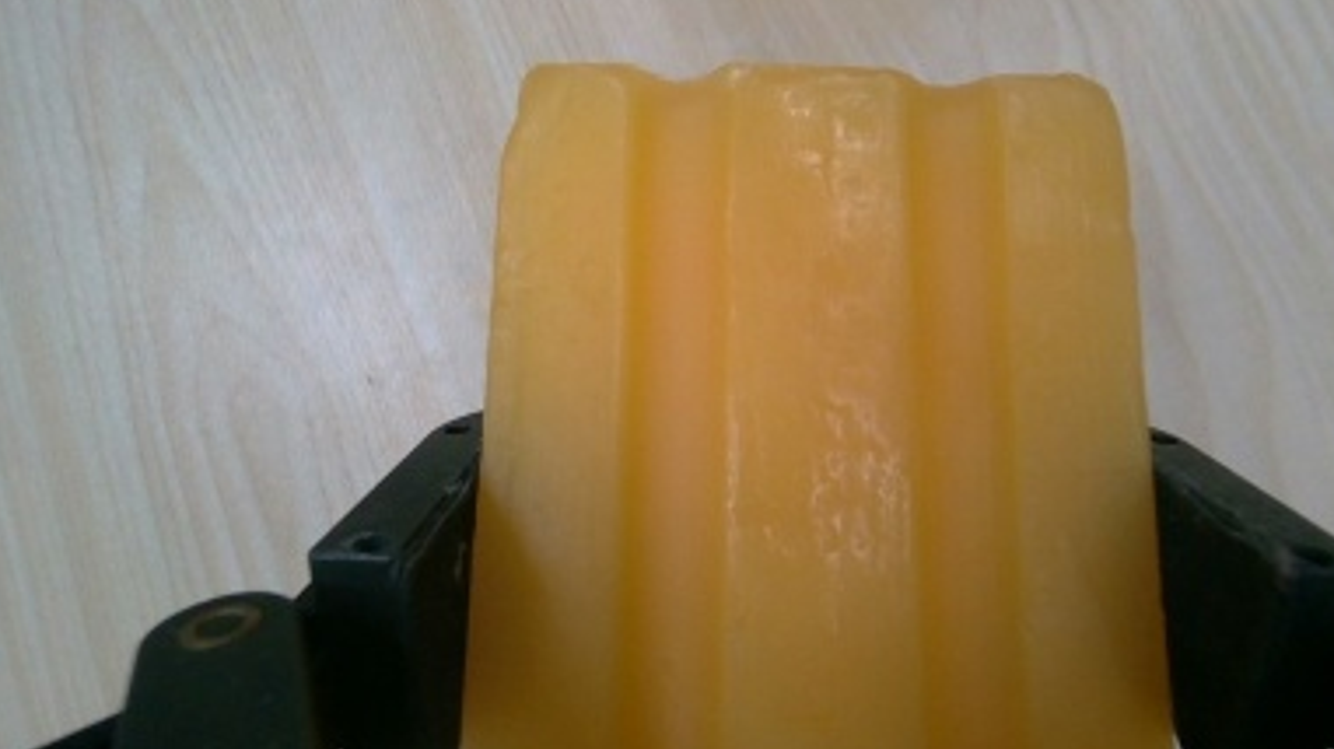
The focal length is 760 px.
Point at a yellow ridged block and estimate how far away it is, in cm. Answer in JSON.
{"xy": [817, 575], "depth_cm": 7.3}
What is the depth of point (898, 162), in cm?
8.1
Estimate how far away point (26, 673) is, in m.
0.142
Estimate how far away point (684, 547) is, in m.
0.074
